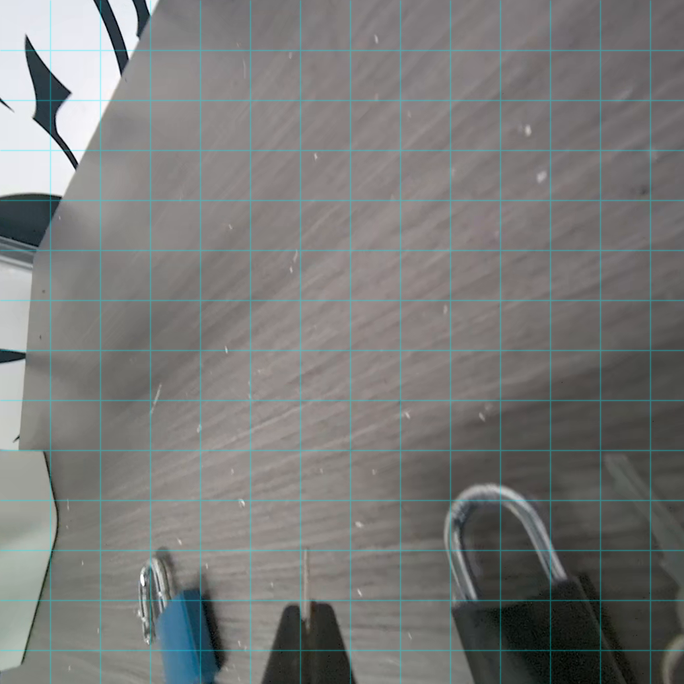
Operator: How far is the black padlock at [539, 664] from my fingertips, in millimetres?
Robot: About 49 mm.
